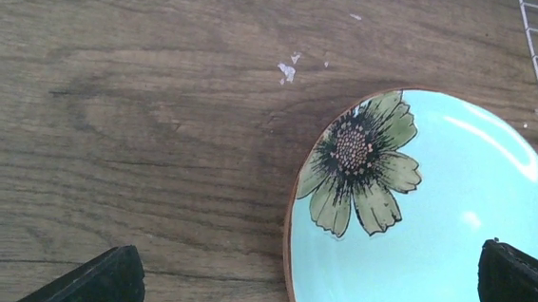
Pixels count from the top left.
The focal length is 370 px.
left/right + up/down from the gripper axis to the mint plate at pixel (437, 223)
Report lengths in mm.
right 82 millimetres, down 81 millimetres
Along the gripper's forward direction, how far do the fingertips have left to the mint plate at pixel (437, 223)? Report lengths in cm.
approximately 11.7 centimetres
